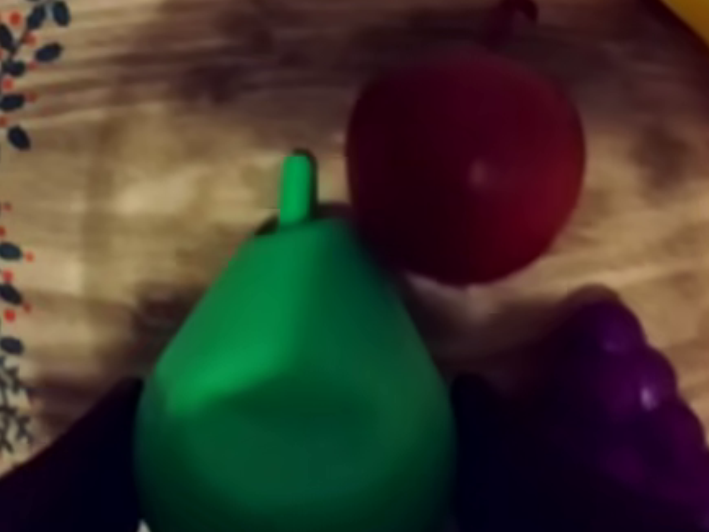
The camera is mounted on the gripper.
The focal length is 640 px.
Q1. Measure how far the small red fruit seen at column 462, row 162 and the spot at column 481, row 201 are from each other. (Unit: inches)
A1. ~0.3 inches.

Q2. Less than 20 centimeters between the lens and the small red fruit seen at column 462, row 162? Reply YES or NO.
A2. YES.

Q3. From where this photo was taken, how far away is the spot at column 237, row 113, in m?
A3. ~0.142 meters.

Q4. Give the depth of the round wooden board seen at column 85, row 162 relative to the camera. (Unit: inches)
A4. ~5.5 inches.

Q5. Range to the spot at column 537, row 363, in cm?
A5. ~14.8 centimeters.

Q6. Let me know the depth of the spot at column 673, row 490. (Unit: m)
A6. ~0.112 meters.

